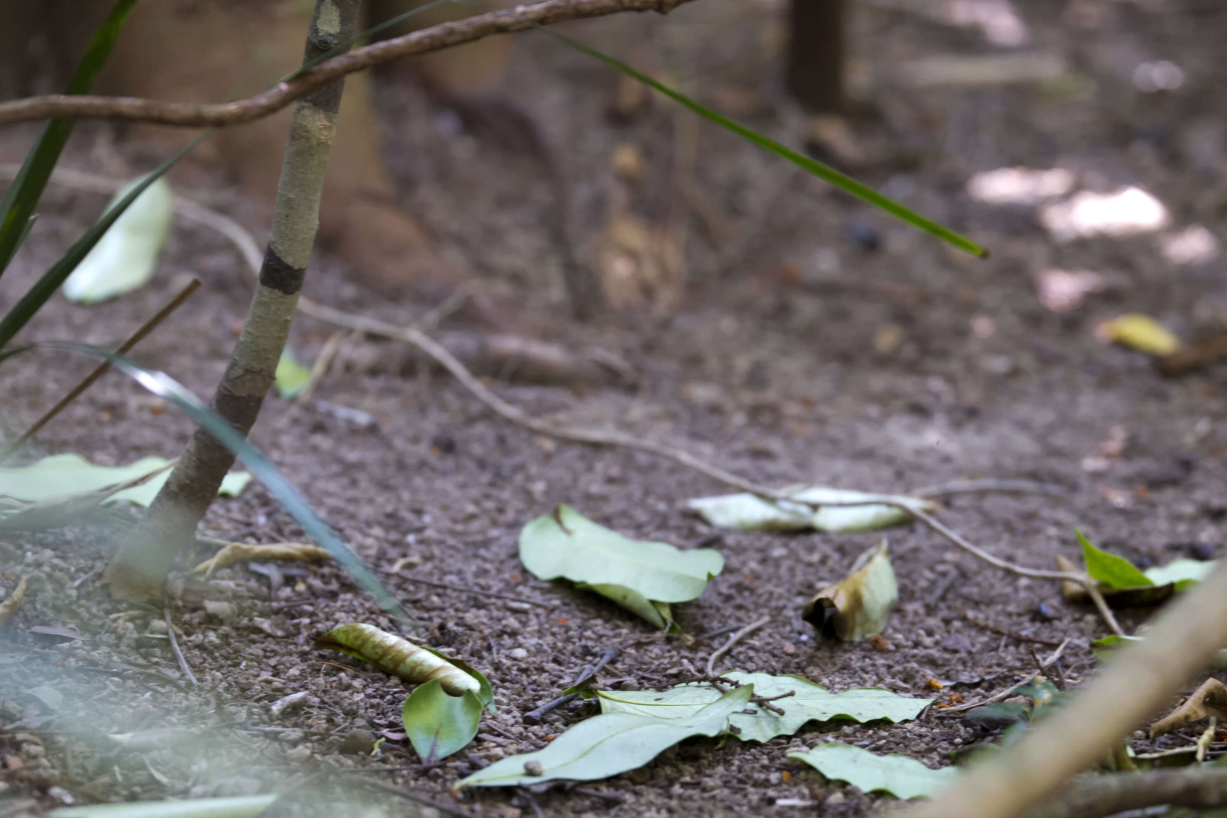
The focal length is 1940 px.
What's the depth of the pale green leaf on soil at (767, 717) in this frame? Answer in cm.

100.0 cm.

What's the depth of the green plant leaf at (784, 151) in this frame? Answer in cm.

83.9 cm.

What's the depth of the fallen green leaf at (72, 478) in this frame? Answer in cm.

115.7 cm.

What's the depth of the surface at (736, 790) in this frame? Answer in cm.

94.9 cm.

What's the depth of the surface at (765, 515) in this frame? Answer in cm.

130.0 cm.

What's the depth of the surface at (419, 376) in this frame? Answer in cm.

149.5 cm.

